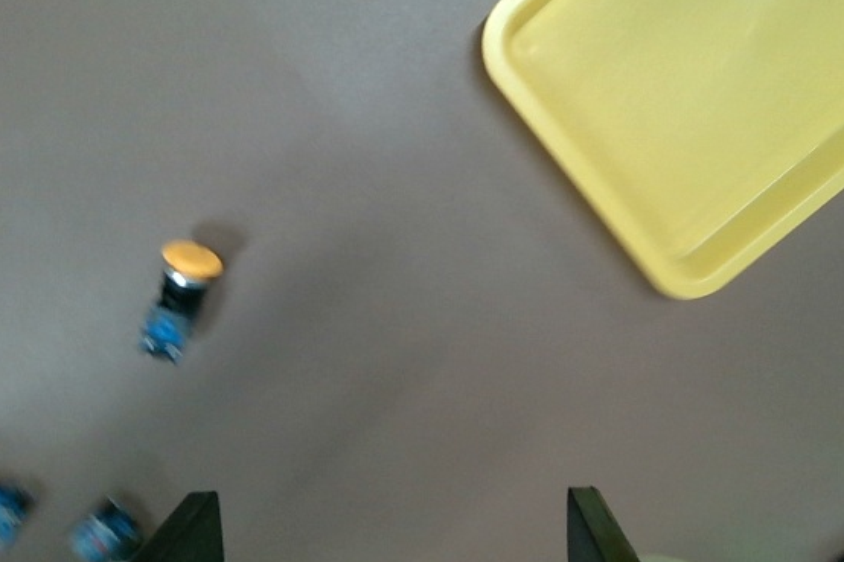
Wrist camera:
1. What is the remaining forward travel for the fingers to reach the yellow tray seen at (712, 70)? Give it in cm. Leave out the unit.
27.7
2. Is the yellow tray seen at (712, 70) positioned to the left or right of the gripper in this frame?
right
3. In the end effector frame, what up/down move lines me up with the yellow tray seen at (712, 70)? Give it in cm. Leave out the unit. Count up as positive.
18.3
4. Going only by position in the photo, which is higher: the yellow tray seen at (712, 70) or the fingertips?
the yellow tray seen at (712, 70)
